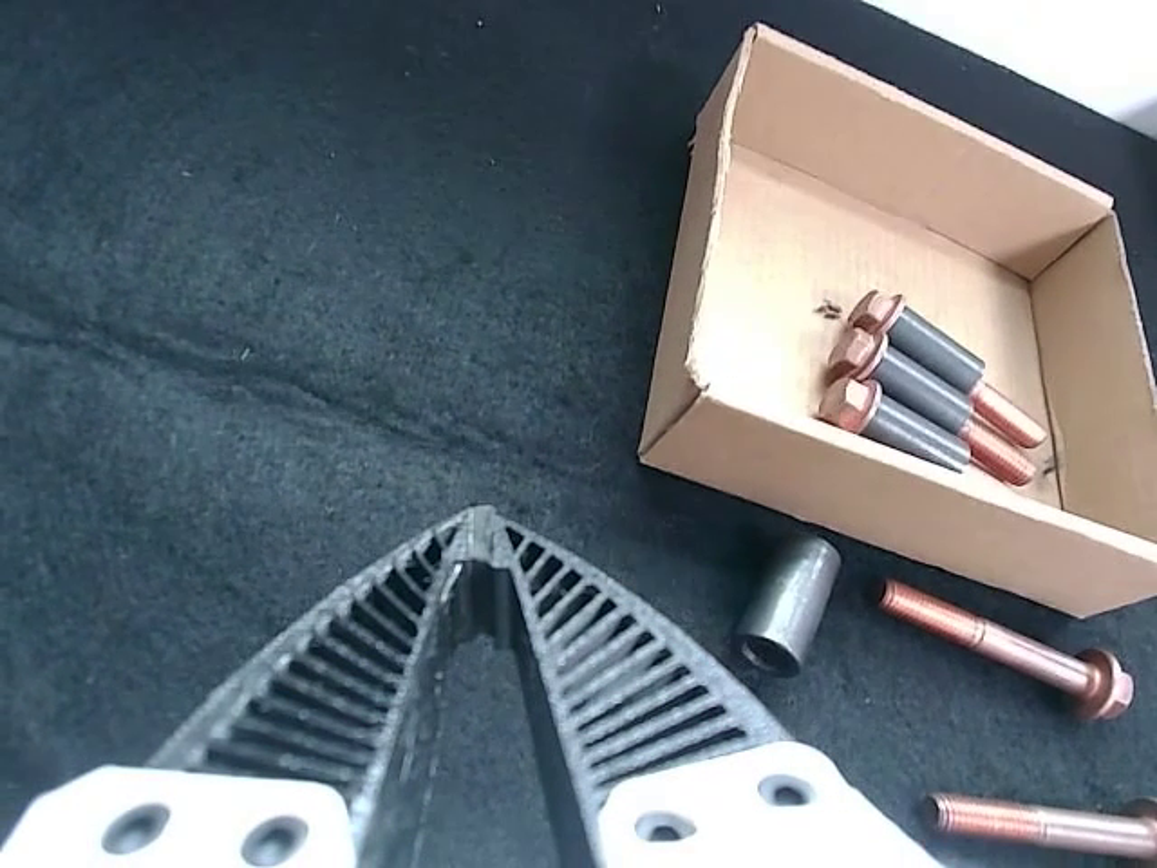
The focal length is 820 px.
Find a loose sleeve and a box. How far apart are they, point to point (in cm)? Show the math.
Loose sleeve: pixel (790, 603), depth ≈ 20.4 cm
Box: pixel (850, 478), depth ≈ 20.6 cm
Difference across the image ≈ 3.4 cm
Depth difference = 20.6 - 20.4 = 0.2 cm
Distance = √(difference across the image² + depth difference²) = √(3.4² + 0.2²) = 3.4 cm
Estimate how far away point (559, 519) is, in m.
0.207
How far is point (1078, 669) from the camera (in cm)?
22.8
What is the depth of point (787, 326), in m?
0.264
